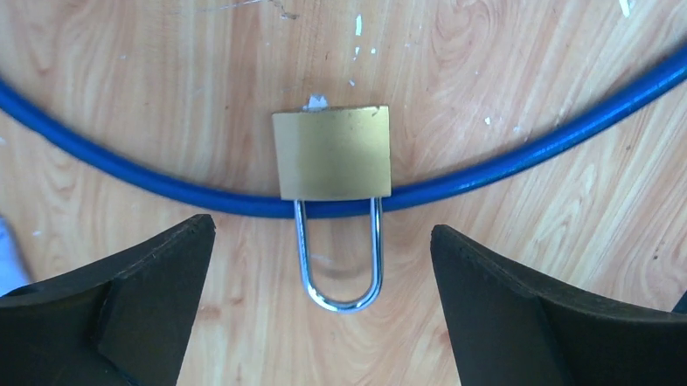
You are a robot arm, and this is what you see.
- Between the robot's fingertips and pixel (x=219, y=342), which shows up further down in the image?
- pixel (x=219, y=342)
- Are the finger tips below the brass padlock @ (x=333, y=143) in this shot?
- yes
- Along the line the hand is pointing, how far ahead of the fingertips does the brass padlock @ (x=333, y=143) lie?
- 2.0in
